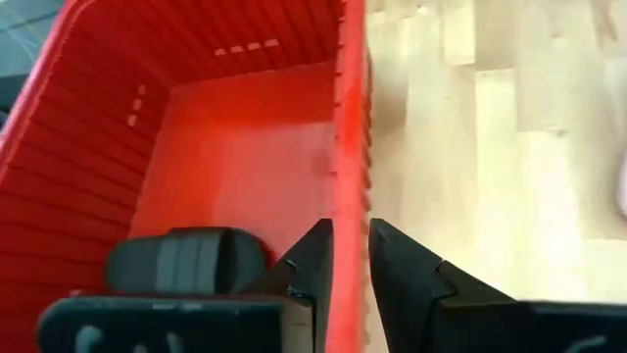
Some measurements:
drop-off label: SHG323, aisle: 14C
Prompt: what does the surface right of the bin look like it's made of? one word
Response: Wood

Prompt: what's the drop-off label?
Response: The drop-off label is SHG323.

Prompt: how far between the black slide at (186, 260) and the spot at pixel (89, 126)
Response: 26.8 centimeters.

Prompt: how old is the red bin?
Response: Can't tell the bin's age from a photo.

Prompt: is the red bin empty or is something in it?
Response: It's not empty, there's a dark ribbed object inside.

